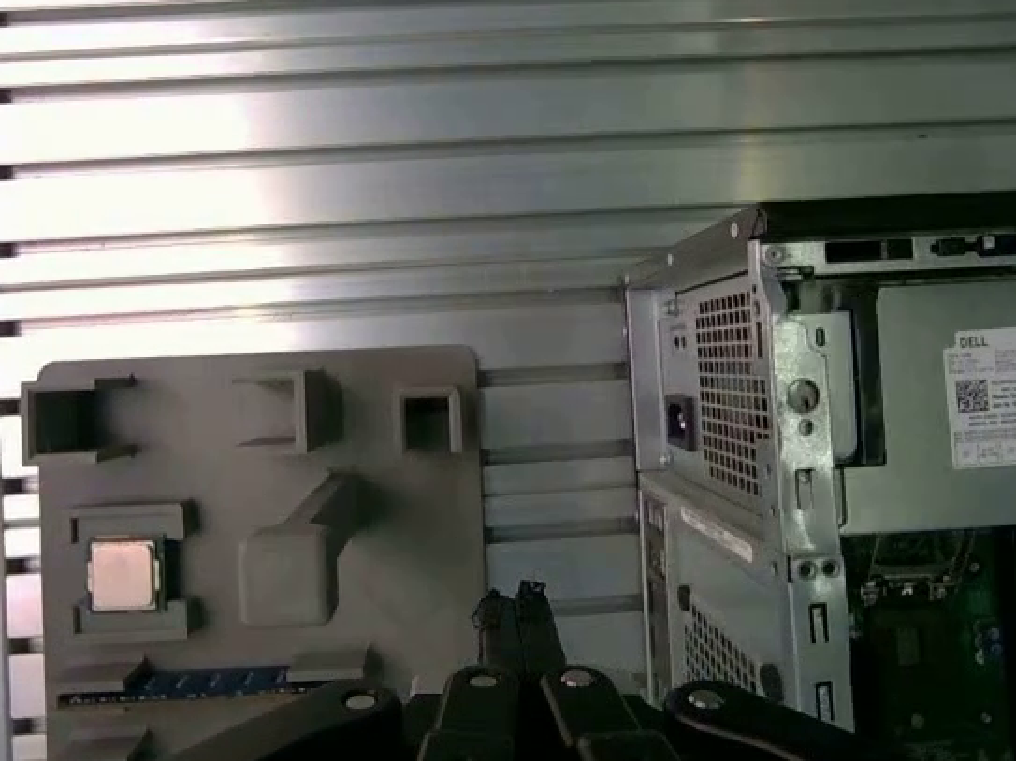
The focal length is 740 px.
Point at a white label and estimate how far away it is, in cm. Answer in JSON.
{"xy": [1005, 374], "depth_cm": 22.8}
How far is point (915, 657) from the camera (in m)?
0.365
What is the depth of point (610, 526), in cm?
38.1
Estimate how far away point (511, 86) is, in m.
0.385
